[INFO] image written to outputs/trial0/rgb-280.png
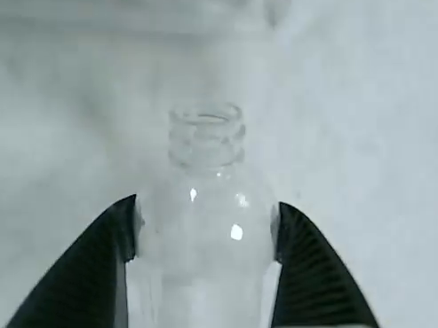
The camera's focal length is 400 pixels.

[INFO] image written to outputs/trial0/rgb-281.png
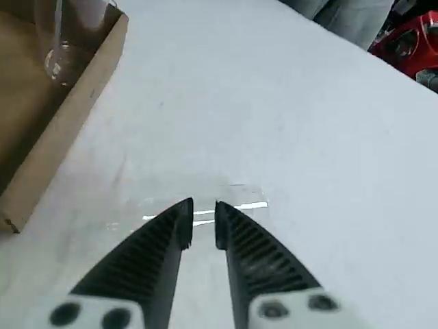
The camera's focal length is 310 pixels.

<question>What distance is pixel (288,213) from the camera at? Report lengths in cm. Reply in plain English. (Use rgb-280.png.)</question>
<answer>Seen from the camera, pixel (288,213) lies at a depth of 13.2 centimeters.</answer>
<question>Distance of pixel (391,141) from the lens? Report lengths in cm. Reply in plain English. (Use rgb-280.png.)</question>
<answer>The distance from the camera to pixel (391,141) is 17.3 centimeters.</answer>
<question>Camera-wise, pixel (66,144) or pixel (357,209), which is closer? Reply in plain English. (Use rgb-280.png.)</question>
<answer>Of pixel (357,209) and pixel (66,144), the one nearer the lens is pixel (66,144).</answer>
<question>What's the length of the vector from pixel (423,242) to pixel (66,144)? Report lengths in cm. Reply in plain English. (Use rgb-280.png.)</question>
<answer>Pixel (423,242) and pixel (66,144) sit about 16.2 centimeters from each other.</answer>
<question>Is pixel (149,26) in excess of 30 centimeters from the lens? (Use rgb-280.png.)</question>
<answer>No</answer>
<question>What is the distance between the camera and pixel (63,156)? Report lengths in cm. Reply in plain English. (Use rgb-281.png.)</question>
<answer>Relative to the camera, pixel (63,156) sits at a depth of 21.3 centimeters.</answer>
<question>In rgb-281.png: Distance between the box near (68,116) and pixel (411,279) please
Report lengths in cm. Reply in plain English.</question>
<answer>The box near (68,116) and pixel (411,279) are 31.0 centimeters apart.</answer>
